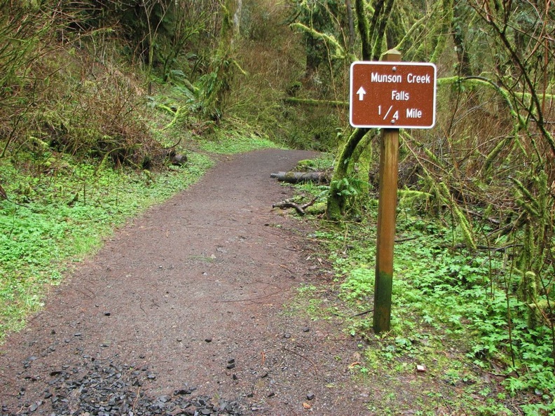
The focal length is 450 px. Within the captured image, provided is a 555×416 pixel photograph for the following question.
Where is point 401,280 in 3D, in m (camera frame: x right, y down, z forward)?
(1.44, 0.84, 5.23)

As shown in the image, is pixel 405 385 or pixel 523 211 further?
pixel 523 211

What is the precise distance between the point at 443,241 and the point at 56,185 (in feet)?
21.2

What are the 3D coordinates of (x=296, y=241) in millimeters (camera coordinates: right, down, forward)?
(278, 510, 6801)

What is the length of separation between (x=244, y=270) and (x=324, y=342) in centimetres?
185

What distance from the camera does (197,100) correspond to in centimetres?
1717

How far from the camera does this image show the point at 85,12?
48.2ft

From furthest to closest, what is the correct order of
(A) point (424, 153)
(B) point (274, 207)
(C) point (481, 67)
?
(C) point (481, 67) > (B) point (274, 207) > (A) point (424, 153)

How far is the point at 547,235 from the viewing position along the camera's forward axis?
387cm

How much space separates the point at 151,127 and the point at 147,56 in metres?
7.88

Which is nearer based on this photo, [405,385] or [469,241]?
[405,385]

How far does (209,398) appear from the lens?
3.27 m

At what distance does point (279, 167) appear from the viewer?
13641mm

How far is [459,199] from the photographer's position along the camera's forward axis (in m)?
7.55

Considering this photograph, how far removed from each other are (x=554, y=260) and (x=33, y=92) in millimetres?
7702

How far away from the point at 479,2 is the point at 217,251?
168 inches

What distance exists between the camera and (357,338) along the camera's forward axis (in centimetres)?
408

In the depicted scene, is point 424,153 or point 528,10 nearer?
point 424,153

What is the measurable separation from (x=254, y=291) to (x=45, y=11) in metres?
6.55

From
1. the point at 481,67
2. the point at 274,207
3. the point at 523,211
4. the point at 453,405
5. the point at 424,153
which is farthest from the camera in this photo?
the point at 481,67

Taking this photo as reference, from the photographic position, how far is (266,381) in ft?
11.4

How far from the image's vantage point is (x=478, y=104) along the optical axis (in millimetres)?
8352

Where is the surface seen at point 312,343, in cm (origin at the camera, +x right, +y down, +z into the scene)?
(31, 120, 402)
